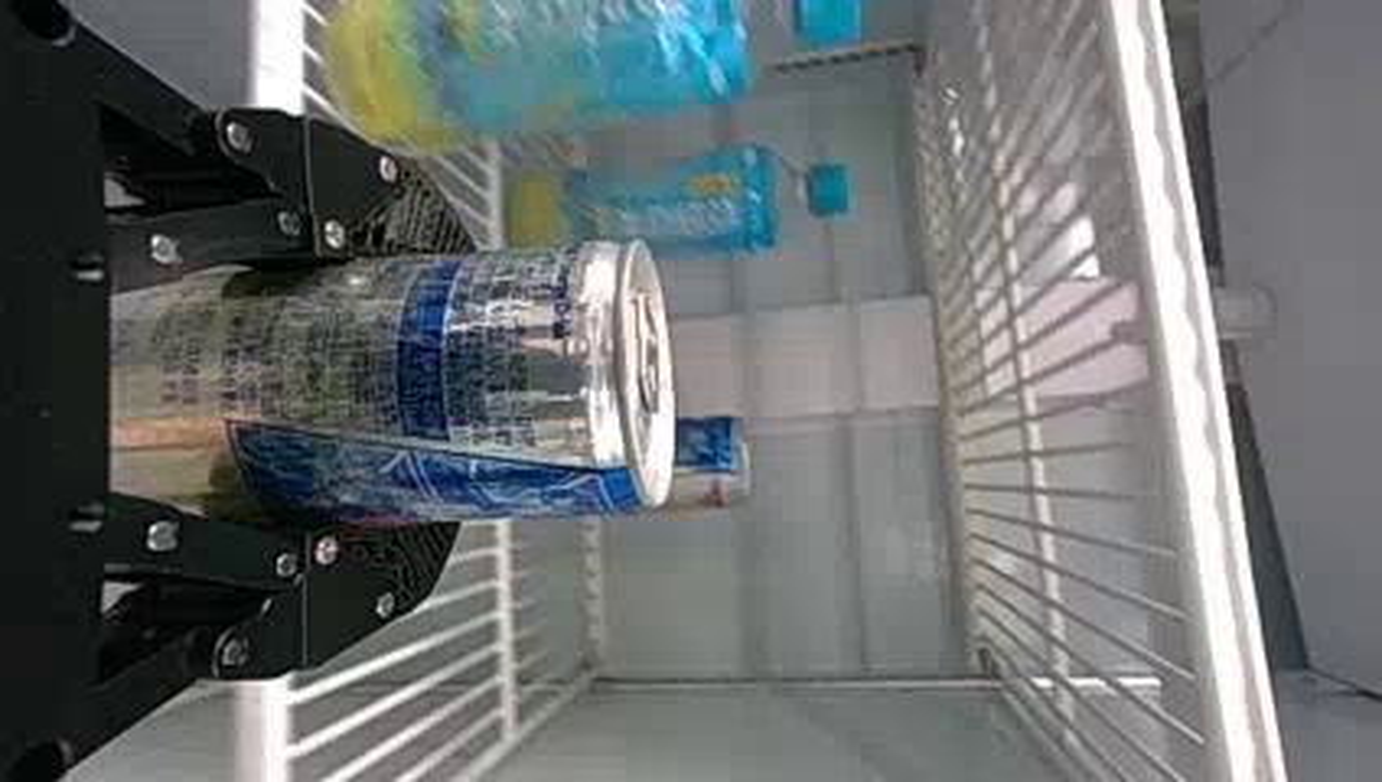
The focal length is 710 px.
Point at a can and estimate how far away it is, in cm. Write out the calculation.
Location: (415, 389)
Opposite edges: (382, 263), (400, 523)
Apparent size = sqrt((400 - 382)^2 + (523 - 263)^2) = 261 px
Physical size: about 5.0 cm
Depth = focal length * physical size / apparent size = 710 * 5.0 / 261 = 13.6 cm
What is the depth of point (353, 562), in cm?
13.5
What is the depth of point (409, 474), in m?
0.13
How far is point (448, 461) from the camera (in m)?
0.13
